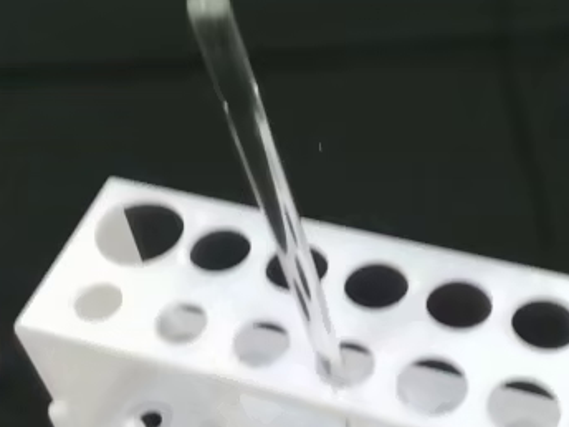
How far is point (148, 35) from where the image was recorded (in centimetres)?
57.2

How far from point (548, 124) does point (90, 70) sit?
0.803ft

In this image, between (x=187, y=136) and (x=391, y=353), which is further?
(x=187, y=136)

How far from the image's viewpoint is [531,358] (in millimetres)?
307

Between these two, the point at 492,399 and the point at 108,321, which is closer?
the point at 492,399

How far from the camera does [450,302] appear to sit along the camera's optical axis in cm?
34.1

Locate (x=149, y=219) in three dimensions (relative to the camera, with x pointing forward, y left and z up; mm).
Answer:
(376, 49, -2)

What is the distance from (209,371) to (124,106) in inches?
9.77

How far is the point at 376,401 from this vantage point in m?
0.304

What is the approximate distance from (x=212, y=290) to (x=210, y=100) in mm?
212

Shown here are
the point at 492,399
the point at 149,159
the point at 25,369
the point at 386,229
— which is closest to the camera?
the point at 492,399

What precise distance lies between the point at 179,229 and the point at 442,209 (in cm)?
14.7

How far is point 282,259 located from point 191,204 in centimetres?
12.4

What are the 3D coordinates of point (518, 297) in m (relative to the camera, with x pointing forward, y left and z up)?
(0.324, -0.076, -0.027)

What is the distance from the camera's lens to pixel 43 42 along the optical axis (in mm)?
576

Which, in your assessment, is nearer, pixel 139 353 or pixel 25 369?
pixel 139 353

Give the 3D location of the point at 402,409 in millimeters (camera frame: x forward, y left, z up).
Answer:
(300, -35, -59)

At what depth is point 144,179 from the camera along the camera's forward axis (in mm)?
499

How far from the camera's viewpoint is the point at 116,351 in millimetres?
327

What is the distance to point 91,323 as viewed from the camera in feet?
1.099

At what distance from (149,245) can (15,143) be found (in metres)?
0.176

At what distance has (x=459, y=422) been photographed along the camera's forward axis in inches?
11.65

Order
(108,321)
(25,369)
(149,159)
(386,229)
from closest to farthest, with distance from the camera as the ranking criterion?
(108,321)
(25,369)
(386,229)
(149,159)
